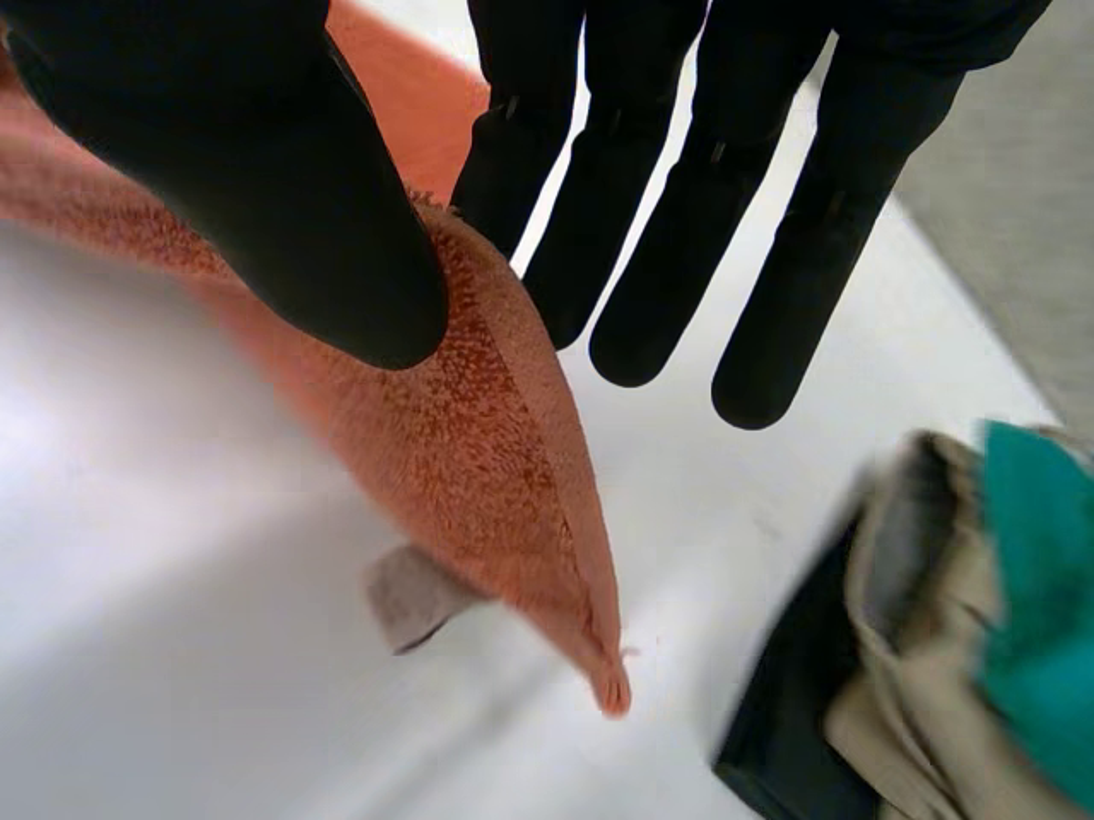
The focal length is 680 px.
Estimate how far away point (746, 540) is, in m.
0.35
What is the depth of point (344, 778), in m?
0.24
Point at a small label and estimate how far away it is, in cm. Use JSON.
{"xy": [414, 598], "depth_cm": 26.6}
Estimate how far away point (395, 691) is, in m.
0.26
